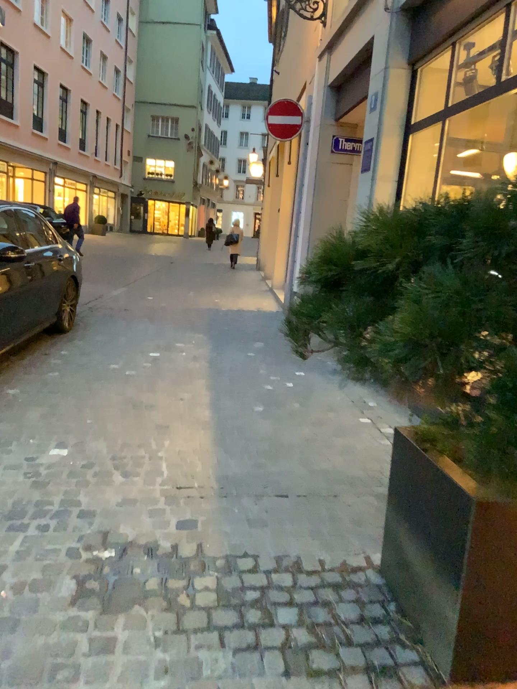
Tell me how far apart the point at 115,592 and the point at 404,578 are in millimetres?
1012

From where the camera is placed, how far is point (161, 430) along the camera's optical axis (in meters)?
3.58

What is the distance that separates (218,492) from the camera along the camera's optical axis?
9.15 feet

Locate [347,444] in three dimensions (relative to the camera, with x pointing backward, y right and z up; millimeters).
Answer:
(-3527, 555, -662)

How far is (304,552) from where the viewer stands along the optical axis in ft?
7.62

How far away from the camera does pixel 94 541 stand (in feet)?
7.55

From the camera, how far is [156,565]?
2.17 metres

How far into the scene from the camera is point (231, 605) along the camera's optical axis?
1980 millimetres

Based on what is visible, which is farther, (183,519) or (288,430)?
(288,430)

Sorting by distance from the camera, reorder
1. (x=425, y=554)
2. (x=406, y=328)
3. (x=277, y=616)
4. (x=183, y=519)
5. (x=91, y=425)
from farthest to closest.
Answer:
(x=91, y=425), (x=183, y=519), (x=277, y=616), (x=425, y=554), (x=406, y=328)

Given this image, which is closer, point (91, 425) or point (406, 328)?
point (406, 328)

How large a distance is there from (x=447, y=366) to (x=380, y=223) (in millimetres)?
541

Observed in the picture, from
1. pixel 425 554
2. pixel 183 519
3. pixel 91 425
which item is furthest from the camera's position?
pixel 91 425

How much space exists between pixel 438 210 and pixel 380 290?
28 cm

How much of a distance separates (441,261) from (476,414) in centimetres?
46

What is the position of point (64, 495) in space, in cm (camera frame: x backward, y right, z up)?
(-267, -90, -74)

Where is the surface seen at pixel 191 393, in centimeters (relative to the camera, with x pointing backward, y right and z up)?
(-441, -51, -43)

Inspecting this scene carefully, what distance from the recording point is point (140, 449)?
10.7ft

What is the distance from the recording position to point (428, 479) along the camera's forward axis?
1.79 metres

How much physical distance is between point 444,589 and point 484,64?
345cm

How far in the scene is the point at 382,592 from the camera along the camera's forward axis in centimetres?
209

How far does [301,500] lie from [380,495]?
1.31 feet

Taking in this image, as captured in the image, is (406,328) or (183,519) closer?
(406,328)
